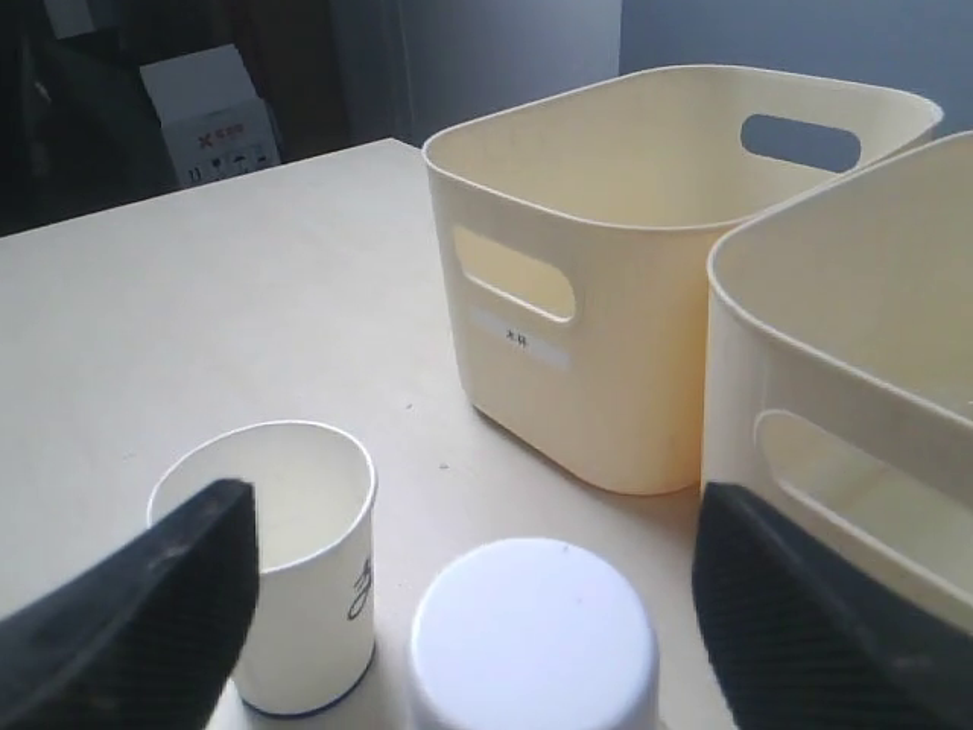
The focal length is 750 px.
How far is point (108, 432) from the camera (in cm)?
42.4
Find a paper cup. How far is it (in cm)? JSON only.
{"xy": [309, 650], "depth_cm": 25.1}
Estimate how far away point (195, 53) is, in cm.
146.8
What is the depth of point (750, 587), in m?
0.09
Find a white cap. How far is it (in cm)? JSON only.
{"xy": [535, 637], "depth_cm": 11.7}
